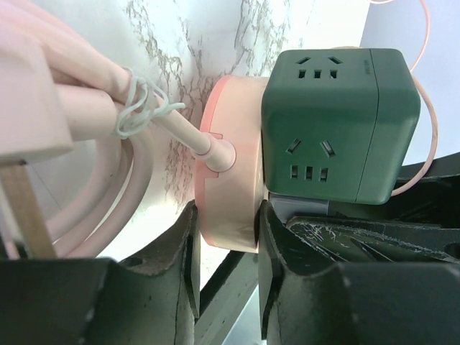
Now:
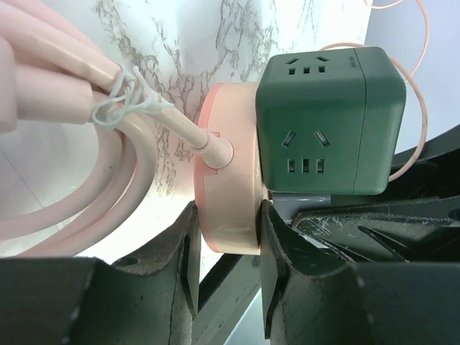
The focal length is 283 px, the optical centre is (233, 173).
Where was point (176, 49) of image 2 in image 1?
[199, 49]
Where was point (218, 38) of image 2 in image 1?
[237, 37]
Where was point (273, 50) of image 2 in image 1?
[284, 47]
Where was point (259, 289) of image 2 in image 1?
[257, 286]
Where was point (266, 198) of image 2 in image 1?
moved
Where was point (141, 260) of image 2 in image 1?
on the gripper
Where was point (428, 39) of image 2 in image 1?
[423, 36]
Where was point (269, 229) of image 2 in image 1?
on the gripper
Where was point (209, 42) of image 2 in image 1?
[229, 41]
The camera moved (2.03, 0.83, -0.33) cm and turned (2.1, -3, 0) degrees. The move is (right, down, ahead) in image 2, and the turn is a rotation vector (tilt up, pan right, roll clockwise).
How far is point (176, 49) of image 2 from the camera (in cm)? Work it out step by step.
In image 1: (199, 49)
Lens distortion: small
With the camera's turn undone = (199, 49) rotated by (-2.1, 3, 0) degrees = (214, 62)
Parallax in x = 214 - 176 = 38 px
Pixels from centre = 214 - 233 = -19 px
Depth = (focal length * move right - pixels from centre * move ahead) / parallax = (283 * 2.03 - (-19) * (-0.33)) / 38 = (574.49 - 6.27) / 38 = 568.22 / 38 = 15.0 cm
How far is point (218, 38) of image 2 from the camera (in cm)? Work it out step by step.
In image 1: (237, 37)
Lens distortion: small
With the camera's turn undone = (237, 37) rotated by (-2.1, 3, 0) degrees = (252, 49)
Parallax in x = 252 - 218 = 34 px
Pixels from centre = 252 - 233 = 19 px
Depth = (focal length * move right - pixels from centre * move ahead) / parallax = (283 * 2.03 - 19 * (-0.33)) / 34 = (574.49 - (-6.27)) / 34 = 580.76 / 34 = 17.1 cm
